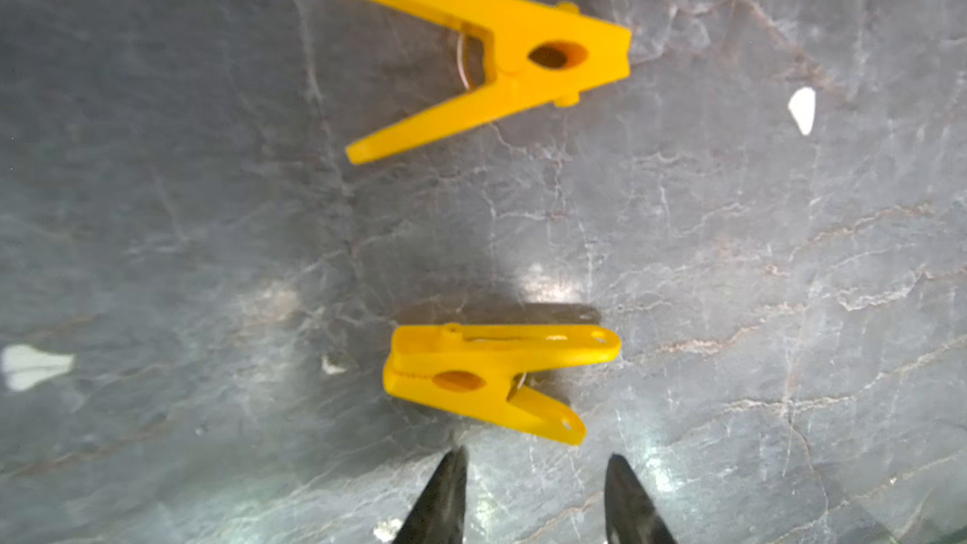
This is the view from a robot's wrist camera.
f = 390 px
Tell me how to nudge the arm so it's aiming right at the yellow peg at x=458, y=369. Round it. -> 2 cm left and 3 cm up in the end effector's frame.
